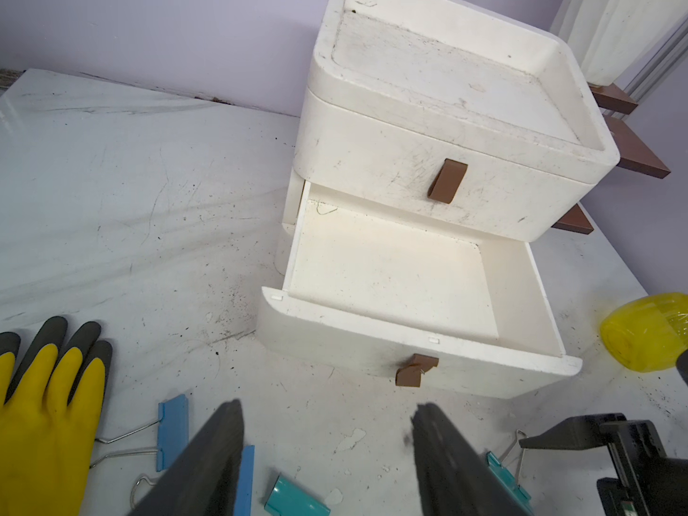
Panning a tight window horizontally from the yellow glove at pixel (18, 431) toward the blue clips at pixel (173, 430): is that a pan to the left or right?
Right.

If the blue clips at pixel (173, 430) and the yellow glove at pixel (18, 431) swapped places, which way would the blue clips at pixel (173, 430) have to move across the image, right or left?
Left.

